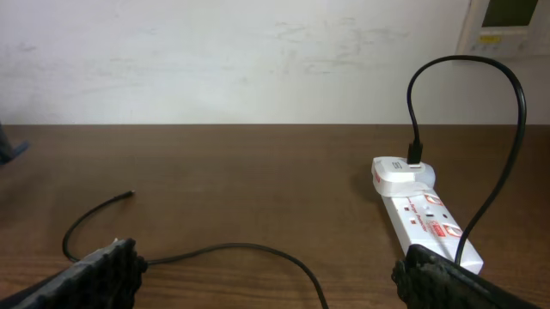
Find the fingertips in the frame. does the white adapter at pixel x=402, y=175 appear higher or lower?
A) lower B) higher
B
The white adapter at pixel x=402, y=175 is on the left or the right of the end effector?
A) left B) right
B
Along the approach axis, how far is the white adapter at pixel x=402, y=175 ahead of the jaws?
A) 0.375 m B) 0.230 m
B
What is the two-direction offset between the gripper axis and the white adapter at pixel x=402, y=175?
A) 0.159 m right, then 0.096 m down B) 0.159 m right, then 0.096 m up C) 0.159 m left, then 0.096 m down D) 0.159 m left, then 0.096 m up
A
